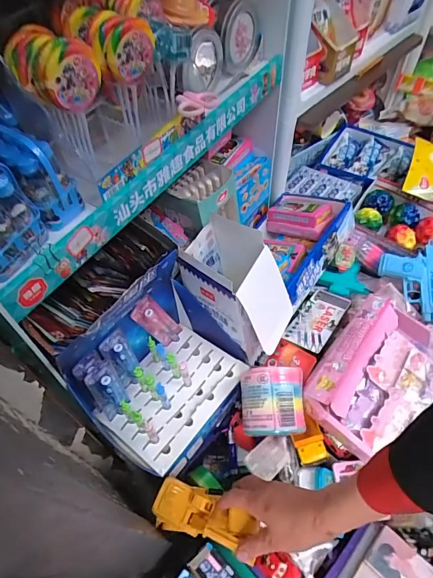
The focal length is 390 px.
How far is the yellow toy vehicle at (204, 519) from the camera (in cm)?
49.2
